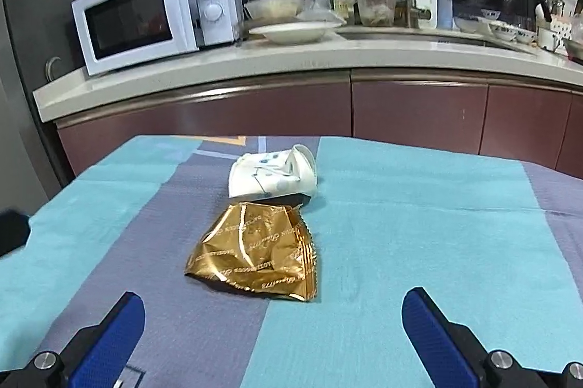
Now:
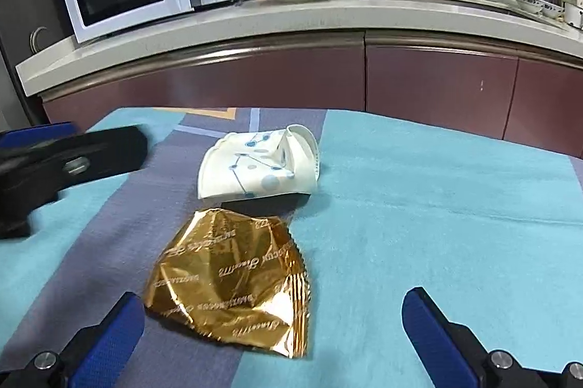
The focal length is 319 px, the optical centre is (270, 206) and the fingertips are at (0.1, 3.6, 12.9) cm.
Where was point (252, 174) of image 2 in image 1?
[269, 179]
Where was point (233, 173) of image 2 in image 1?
[255, 179]
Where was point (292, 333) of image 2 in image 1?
[305, 284]
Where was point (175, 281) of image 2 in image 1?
[215, 254]
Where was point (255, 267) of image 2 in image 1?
[277, 239]
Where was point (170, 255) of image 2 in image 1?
[210, 236]
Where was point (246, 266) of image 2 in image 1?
[269, 239]
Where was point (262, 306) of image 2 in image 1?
[281, 268]
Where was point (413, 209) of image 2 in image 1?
[389, 206]
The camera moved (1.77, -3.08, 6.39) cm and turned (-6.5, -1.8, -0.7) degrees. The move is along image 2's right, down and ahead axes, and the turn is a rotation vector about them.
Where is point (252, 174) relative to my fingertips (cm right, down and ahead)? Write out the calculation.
Match in image 1: (269, 179)
Lens distortion: small
Without the rotation = (269, 179) rotated by (6.5, 1.8, 0.7) degrees = (280, 142)
Disparity in y = 142 - 174 = -32 px
Pixels from centre = 142 - 206 = -64 px
Depth = (focal length × move down - pixels from centre × move ahead) / disparity = (319 × (-3.08) - (-64) × 6.39) / (-32) = (-982.52 - (-408.96)) / (-32) = -573.56 / (-32) = 17.9 cm
Right of the camera = (x - centre x) × depth / focal length = (252 - 270) × 17.9 / 319 = -1.0 cm
Down from the camera = (y - centre y) × depth / focal length = (174 - 206) × 17.9 / 319 = -1.8 cm
From the fingertips = (right, down, depth) - fingertips = (-1.0, -1.8, 17.9) - (0.1, 3.6, 12.9) = (-1.1, -5.4, 5.0) cm
Would the fingertips close on that exact spot? no
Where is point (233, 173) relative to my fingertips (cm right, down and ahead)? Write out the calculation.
Match in image 1: (255, 179)
Lens distortion: small
Without the rotation = (255, 179) rotated by (6.5, 1.8, 0.7) degrees = (265, 142)
Disparity in x = 265 - 233 = 32 px
Pixels from centre = 265 - 270 = -5 px
Depth = (focal length × move right - pixels from centre × move ahead) / disparity = (319 × 1.77 - (-5) × 6.39) / 32 = (564.63 - (-31.95)) / 32 = 596.58 / 32 = 18.6 cm
Right of the camera = (x - centre x) × depth / focal length = (233 - 270) × 18.6 / 319 = -2.2 cm
Down from the camera = (y - centre y) × depth / focal length = (173 - 206) × 18.6 / 319 = -1.9 cm
From the fingertips = (right, down, depth) - fingertips = (-2.2, -1.9, 18.6) - (0.1, 3.6, 12.9) = (-2.3, -5.5, 5.7) cm
Would the fingertips close on that exact spot? no
